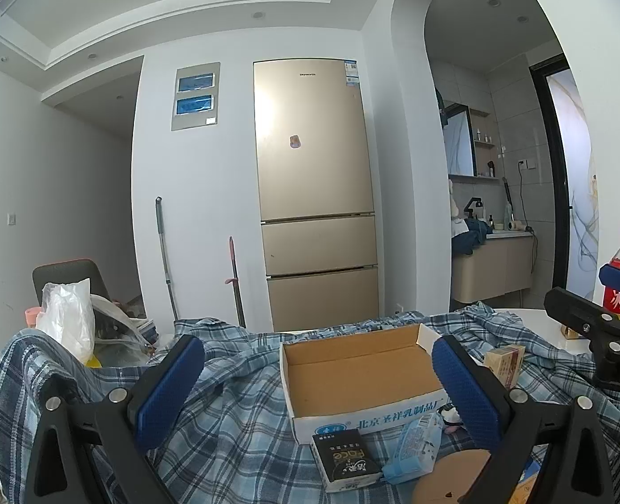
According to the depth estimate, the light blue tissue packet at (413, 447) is 0.173 m from the camera.
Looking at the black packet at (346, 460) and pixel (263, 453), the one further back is pixel (263, 453).
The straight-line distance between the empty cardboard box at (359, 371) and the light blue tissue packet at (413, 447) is 0.196 m.
